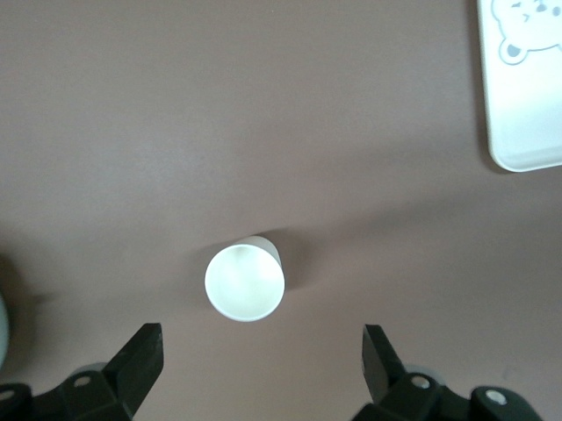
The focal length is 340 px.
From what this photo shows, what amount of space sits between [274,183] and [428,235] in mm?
192

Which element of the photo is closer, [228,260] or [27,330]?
[228,260]

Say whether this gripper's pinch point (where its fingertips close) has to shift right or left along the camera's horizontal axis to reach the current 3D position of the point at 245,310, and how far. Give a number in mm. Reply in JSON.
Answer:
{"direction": "left", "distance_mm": 28}

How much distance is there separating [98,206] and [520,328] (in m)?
0.537

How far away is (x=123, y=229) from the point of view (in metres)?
0.406

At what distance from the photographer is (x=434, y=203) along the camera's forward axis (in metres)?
0.396

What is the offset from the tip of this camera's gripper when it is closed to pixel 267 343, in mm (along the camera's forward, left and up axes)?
(263, 10, -100)

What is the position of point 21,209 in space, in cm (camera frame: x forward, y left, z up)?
(40.3, 31.4, 0.6)

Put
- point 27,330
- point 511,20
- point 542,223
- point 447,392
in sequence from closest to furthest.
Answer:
1. point 447,392
2. point 511,20
3. point 542,223
4. point 27,330

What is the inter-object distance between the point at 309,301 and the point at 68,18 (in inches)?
16.52

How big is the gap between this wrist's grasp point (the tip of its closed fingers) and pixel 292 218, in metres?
0.245

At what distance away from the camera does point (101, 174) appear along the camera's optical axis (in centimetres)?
39.6

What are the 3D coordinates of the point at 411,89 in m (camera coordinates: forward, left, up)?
(0.376, -0.142, 0.140)

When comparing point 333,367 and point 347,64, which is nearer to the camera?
point 347,64

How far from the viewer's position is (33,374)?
43.8 cm

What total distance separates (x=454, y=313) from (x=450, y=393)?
35.3 cm

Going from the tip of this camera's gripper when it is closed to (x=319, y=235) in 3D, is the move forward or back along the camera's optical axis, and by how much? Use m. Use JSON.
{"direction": "forward", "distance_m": 0.240}

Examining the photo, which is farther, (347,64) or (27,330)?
(27,330)

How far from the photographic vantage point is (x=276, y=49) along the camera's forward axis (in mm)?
372

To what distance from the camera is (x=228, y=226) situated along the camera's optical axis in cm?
40.4

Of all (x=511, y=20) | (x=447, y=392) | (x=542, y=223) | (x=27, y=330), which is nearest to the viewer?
(x=447, y=392)

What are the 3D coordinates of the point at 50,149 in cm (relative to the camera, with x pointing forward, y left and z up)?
(39.1, 27.1, 7.5)

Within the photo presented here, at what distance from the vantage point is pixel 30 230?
0.407 m

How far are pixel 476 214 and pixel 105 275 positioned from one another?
0.452 meters

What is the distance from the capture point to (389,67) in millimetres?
373

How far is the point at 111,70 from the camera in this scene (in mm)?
377

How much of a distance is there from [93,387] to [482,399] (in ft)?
0.380
